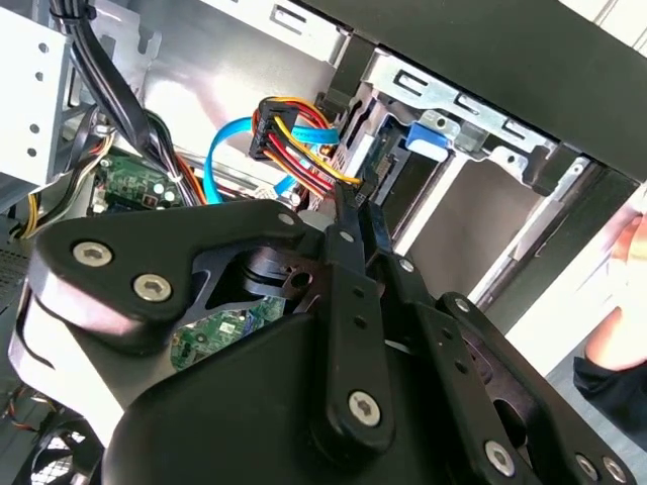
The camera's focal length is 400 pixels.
Tell me the distance between pixel x=133, y=302 and pixel x=83, y=425. Use inches. Roughly is fine.
15

Distance from pixel x=62, y=55 to pixel x=465, y=347 in inches? Roughly is fine.
6

Work out how far pixel x=83, y=425 is from the camera's viewpoint. Use inches. Roughly is fine.
14

In this image, which is closer: pixel x=280, y=415 or pixel x=62, y=55?
pixel x=280, y=415

How far is pixel x=387, y=304 beyond pixel x=465, y=347 as seen from the camera in inches? Roughly is fine.
1

Can you tell me whether pixel x=133, y=302 or pixel x=62, y=25 is closer to the camera?
pixel x=133, y=302

